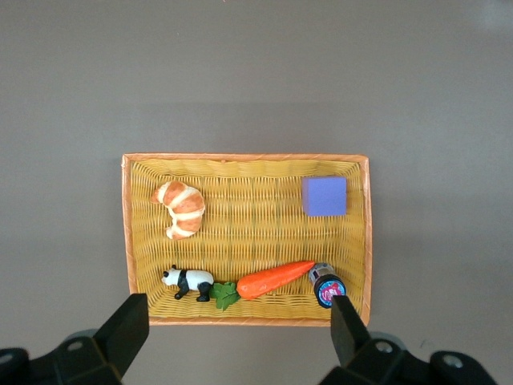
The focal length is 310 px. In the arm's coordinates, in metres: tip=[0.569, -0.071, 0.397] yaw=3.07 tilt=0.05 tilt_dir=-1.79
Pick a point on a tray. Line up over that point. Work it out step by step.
Tray: pixel (248, 224)
Going straight down, the gripper lands at: (252, 221)
Error right in the image ≈ -0.007 m
Error up in the image ≈ -0.006 m
Image right, in the arm's axes = (cos(yaw), sin(yaw)) = (cos(3.07), sin(3.07)) = (-0.997, 0.072)
Image up, in the arm's axes = (-sin(yaw), cos(yaw)) = (-0.072, -0.997)
Move = error right × image right + error up × image up = -0.007 × (-0.997, 0.072) + (-0.006) × (-0.072, -0.997) = (0.007, 0.005) m
Goal = tip + move = (0.569, -0.071) + (0.007, 0.005) = (0.576, -0.066) m
Distance to move = √(0.007² + 0.005²) = 0.009 m
Already lined up (within 0.02 m)? 0.009 < 0.02, so yes
